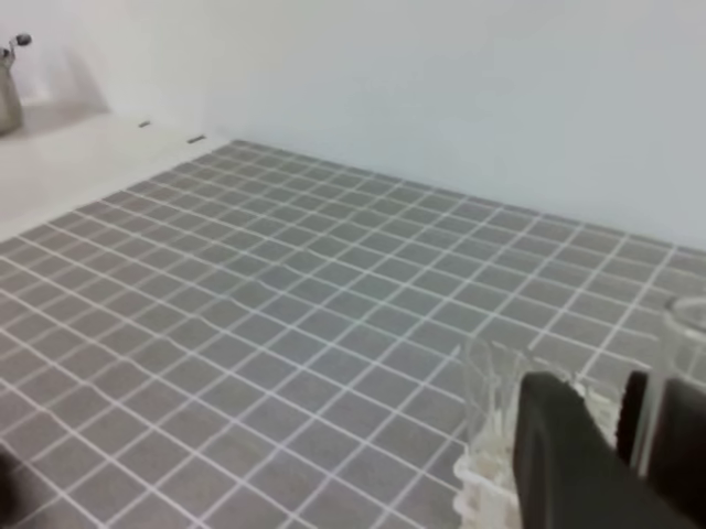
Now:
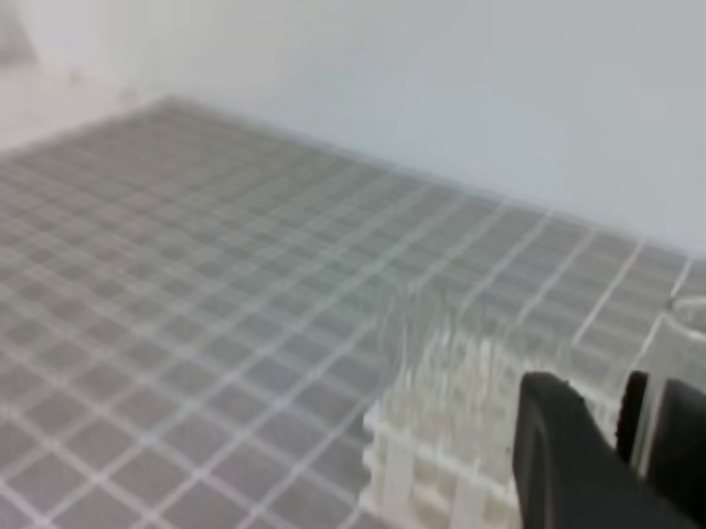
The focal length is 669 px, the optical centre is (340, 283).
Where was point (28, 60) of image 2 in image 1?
[101, 109]
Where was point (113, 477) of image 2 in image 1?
[209, 520]
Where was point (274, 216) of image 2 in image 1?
[344, 251]
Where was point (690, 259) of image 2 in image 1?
out of view
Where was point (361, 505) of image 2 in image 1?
out of view
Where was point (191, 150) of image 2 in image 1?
[260, 188]
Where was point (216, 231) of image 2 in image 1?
[290, 269]
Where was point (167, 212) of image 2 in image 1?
[241, 252]
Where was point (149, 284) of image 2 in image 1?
[230, 325]
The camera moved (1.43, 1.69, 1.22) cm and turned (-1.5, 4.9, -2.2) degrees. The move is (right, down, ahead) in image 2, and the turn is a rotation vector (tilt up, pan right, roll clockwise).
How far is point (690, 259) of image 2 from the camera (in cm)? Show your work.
In image 1: out of view, so can't triangulate
Estimated depth ≈ 66.2 cm
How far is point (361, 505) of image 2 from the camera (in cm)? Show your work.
In image 1: out of view, so can't triangulate
Estimated depth ≈ 39.6 cm
